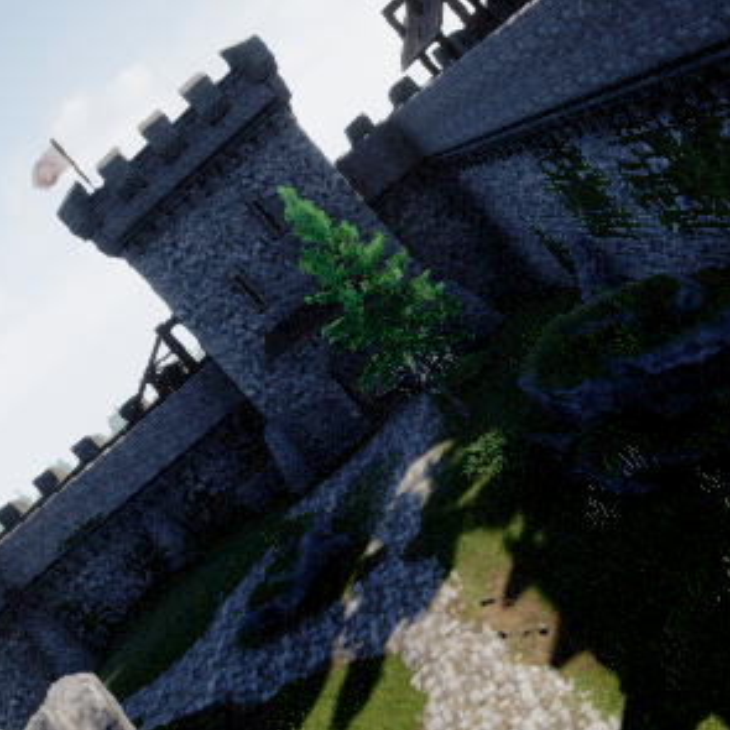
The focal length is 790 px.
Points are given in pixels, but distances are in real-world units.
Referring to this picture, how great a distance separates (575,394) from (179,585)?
23642 millimetres

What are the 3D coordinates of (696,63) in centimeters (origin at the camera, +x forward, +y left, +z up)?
(1616, -617, 584)

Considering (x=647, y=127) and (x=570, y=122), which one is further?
(x=570, y=122)

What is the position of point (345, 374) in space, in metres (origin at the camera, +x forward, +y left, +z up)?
(45.40, 1.40, -0.43)

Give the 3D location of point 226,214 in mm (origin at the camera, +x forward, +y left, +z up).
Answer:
(35104, 6406, 6929)

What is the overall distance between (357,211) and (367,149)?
3920mm

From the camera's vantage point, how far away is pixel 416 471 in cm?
2944

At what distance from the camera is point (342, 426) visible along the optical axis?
3733 cm

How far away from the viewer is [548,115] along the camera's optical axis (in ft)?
77.1

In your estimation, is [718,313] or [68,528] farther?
[68,528]

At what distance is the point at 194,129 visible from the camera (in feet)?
111

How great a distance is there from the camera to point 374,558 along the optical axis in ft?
84.7

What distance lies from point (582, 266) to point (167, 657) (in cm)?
2152

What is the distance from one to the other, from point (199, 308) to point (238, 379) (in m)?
3.83

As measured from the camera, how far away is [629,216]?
25.5 metres

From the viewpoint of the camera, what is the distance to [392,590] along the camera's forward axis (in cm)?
2363

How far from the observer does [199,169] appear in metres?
34.2

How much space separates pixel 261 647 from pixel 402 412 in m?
13.9

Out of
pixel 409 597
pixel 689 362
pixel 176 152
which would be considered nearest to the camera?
pixel 689 362

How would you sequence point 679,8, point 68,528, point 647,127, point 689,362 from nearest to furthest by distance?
point 679,8, point 689,362, point 647,127, point 68,528

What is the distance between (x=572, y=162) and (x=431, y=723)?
16749 mm

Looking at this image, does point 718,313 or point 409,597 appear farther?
point 409,597

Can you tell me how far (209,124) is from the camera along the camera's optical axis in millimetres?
33553
